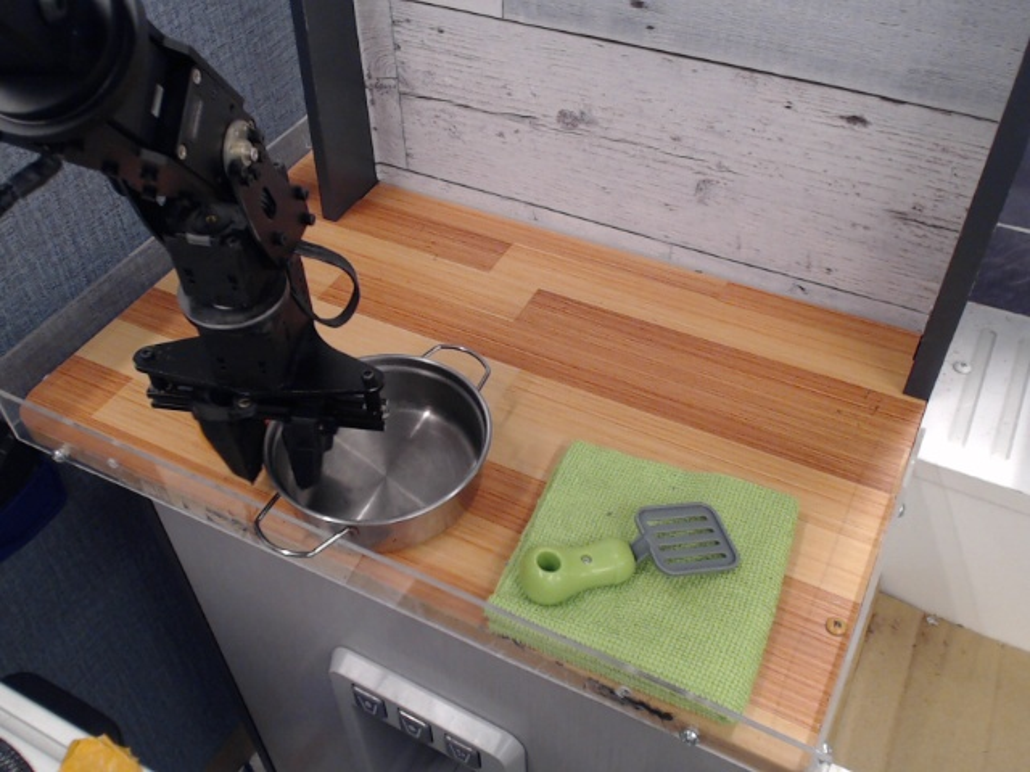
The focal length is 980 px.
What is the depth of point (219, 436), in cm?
41.2
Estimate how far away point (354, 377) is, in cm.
39.2
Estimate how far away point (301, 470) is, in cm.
42.4
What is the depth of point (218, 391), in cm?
40.3
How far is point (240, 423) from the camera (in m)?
0.419
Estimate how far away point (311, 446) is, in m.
0.407
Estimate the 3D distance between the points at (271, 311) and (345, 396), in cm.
6.4
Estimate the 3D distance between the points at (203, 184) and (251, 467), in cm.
17.4
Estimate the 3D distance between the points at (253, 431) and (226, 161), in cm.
16.2
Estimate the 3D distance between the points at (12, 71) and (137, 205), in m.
0.104
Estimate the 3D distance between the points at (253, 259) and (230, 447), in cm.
10.6
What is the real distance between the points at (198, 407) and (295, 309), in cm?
5.8
